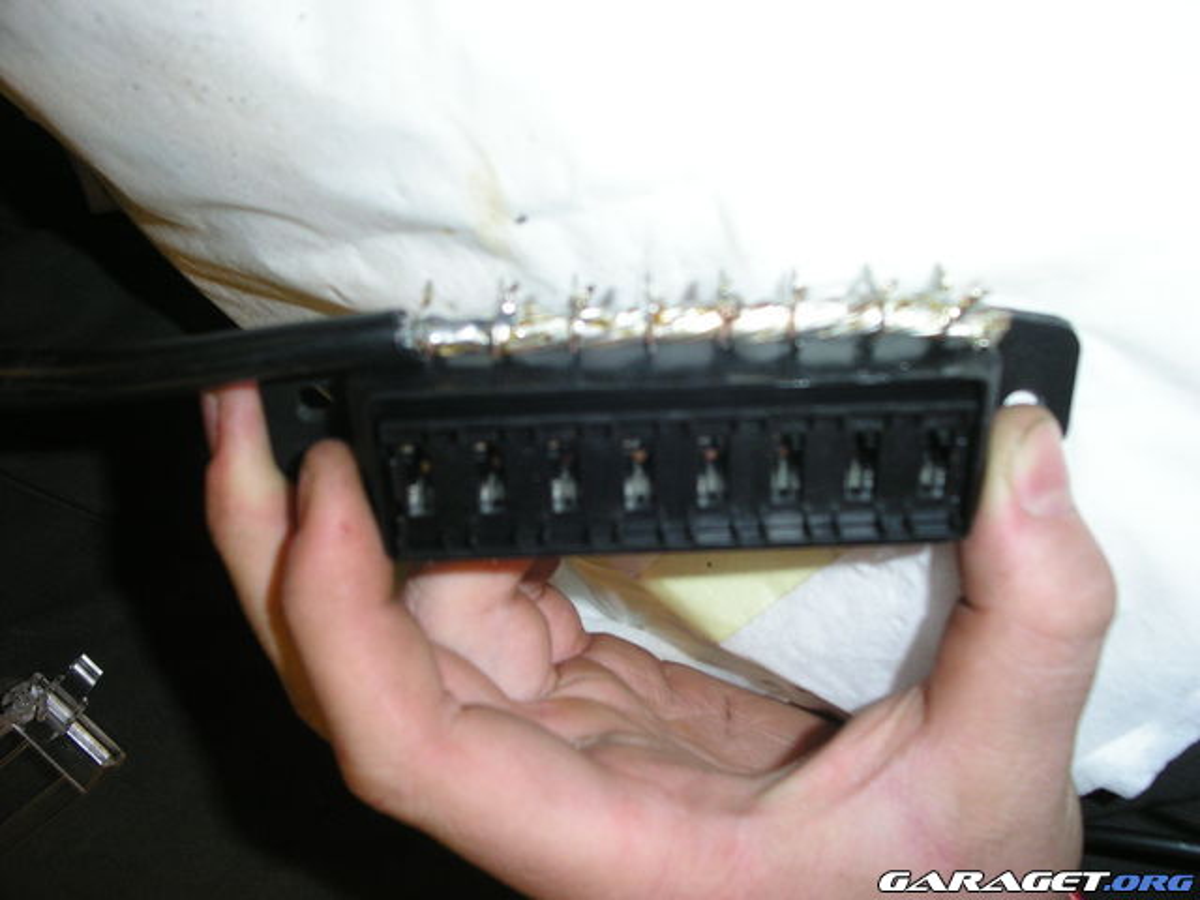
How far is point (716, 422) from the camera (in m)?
0.213
